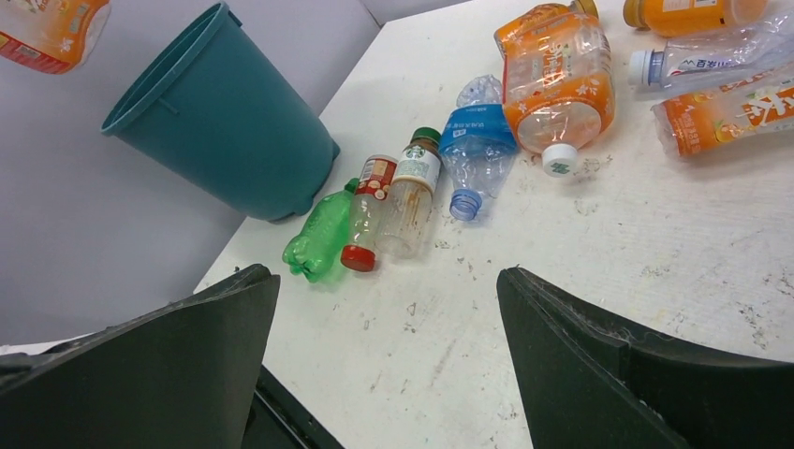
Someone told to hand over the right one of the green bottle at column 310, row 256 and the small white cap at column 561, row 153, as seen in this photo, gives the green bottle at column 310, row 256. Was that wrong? Yes
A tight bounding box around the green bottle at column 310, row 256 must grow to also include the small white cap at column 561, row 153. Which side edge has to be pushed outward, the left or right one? Right
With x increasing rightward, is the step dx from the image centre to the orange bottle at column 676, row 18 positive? Yes
